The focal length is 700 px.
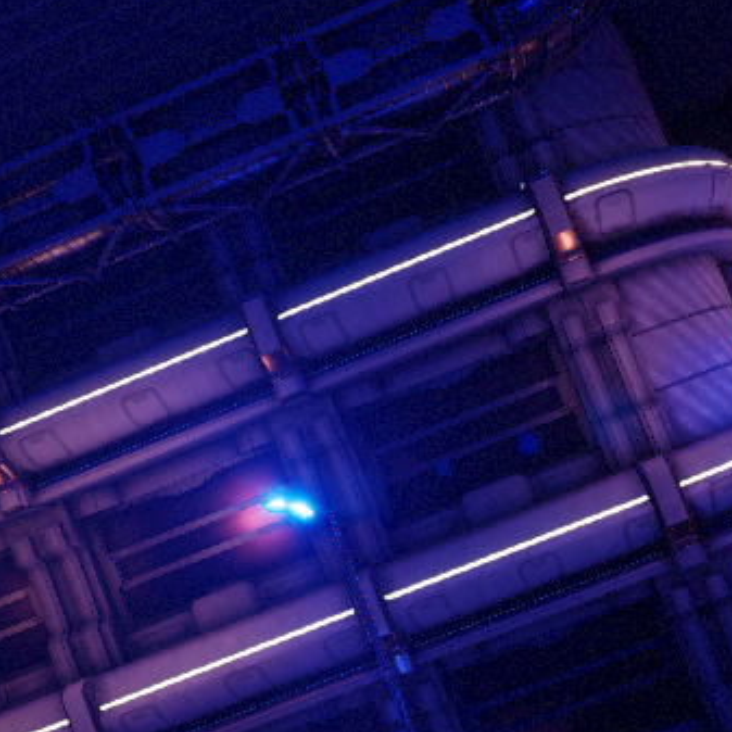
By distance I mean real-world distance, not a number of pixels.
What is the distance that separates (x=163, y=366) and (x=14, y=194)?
3024 millimetres

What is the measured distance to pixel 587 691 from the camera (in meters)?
10.7

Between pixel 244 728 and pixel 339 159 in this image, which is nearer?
pixel 339 159

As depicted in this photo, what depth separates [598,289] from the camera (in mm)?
11130

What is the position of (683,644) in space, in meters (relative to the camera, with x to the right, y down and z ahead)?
(5.13, 4.50, 10.14)

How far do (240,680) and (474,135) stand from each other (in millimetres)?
9735

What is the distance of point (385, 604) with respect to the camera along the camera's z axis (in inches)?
409

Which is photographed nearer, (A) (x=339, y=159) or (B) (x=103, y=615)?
(A) (x=339, y=159)

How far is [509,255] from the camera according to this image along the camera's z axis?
10.8m

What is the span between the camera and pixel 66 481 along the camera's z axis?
12.2 metres

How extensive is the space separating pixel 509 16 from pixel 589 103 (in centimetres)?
385

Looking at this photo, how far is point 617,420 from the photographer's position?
35.1 ft

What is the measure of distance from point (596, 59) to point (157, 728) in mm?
13439

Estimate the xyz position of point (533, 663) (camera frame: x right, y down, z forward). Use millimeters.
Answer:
(2825, 5056, 10954)

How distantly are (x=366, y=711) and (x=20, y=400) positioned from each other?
771cm

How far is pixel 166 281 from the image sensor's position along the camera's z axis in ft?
43.7

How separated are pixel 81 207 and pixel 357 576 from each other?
20.5 feet

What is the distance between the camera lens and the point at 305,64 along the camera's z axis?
9.23m

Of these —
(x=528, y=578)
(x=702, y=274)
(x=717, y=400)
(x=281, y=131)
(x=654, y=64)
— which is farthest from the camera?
(x=654, y=64)

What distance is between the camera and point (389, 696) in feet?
35.8

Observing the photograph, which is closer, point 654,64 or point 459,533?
point 459,533

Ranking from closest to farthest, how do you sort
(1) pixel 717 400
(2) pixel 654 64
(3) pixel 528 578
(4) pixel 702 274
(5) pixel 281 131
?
1. (5) pixel 281 131
2. (3) pixel 528 578
3. (1) pixel 717 400
4. (4) pixel 702 274
5. (2) pixel 654 64

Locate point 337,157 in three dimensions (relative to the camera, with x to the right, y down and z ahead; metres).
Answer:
(-0.29, -2.71, 9.95)
